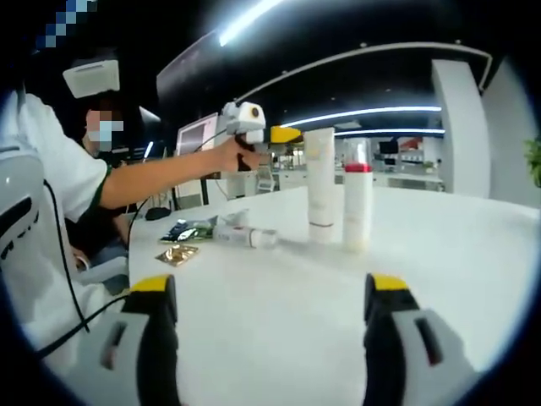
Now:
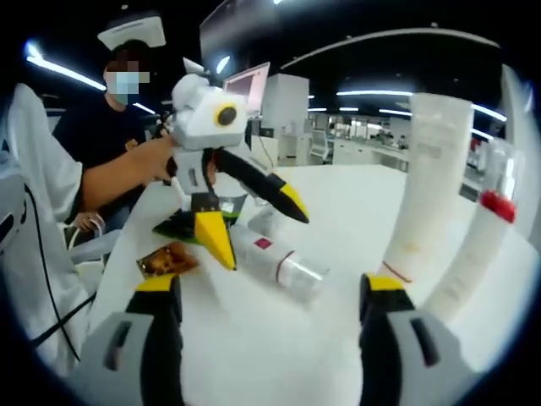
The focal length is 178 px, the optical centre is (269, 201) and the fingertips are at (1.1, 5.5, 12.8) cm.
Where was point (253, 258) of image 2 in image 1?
[234, 236]
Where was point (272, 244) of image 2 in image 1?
[243, 227]
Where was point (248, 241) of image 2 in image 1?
[228, 230]
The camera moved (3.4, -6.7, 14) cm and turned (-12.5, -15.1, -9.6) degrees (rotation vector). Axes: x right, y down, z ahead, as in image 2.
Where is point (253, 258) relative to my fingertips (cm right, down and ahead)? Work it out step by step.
Match in image 1: (234, 236)
Lens distortion: small
With the camera's turn undone = (234, 236) rotated by (12.5, 15.1, 9.6) degrees = (280, 194)
Disparity in y = 194 − 258 = -64 px
Pixels from centre = 194 − 201 = -7 px
Depth = (focal length × move down − pixels from centre × move ahead) ÷ disparity = (178 × (-6.7) − (-7) × 14) ÷ (-64) = (-1192.6 − (-98)) ÷ (-64) = -1094.6 ÷ (-64) = 17.1 cm
Right of the camera ≈ -1.7 cm
Down from the camera ≈ 5.6 cm
Offset = (right, down, depth) − fingertips = (-1.7, 5.6, 17.1) − (1.1, 5.5, 12.8) = (-2.8, 0.1, 4.3) cm
Would closing now pinch that exact spot? no
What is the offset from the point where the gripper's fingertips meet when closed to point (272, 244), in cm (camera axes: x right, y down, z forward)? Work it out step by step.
Match in image 1: (243, 227)
Lens distortion: small
With the camera's turn undone = (243, 227) rotated by (12.5, 15.1, 9.6) degrees = (290, 187)
Disparity in y = 187 − 244 = -57 px
Pixels from centre = 187 − 201 = -14 px
Depth = (focal length × move down − pixels from centre × move ahead) ÷ disparity = (178 × (-6.7) − (-14) × 14) ÷ (-57) = (-1192.6 − (-196)) ÷ (-57) = -996.6 ÷ (-57) = 17.5 cm
Right of the camera = (x − centre x) × depth ÷ focal length = (272 − 269) × 17.5 ÷ 178 = 0.3 cm
Down from the camera = (y − centre y) × depth ÷ focal length = (244 − 201) × 17.5 ÷ 178 = 4.2 cm
Offset = (right, down, depth) − fingertips = (0.3, 4.2, 17.5) − (1.1, 5.5, 12.8) = (-0.8, -1.3, 4.7) cm
Would closing now pinch that exact spot? no
